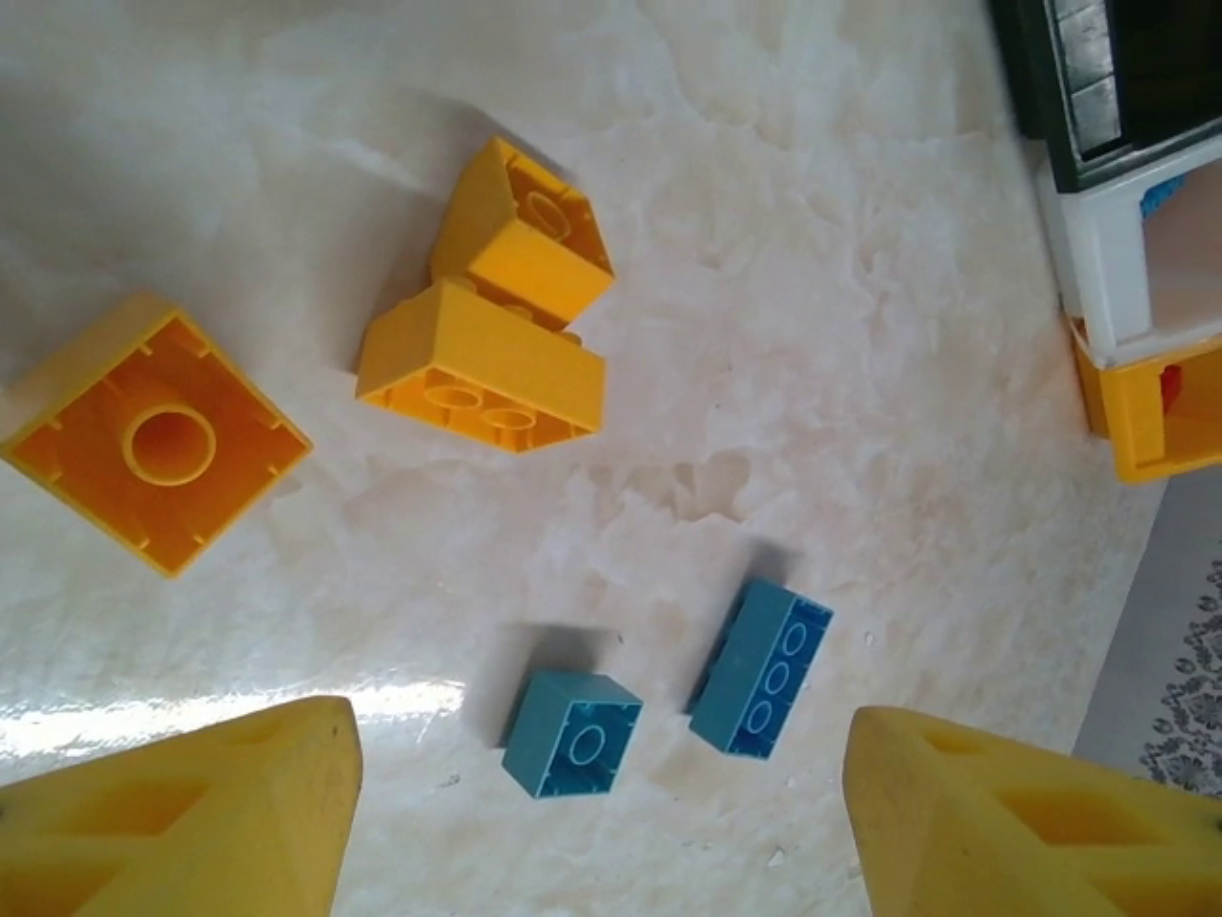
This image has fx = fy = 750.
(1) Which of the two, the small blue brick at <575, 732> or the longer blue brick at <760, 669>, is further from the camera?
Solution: The longer blue brick
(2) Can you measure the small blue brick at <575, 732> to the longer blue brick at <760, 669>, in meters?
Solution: 0.082 m
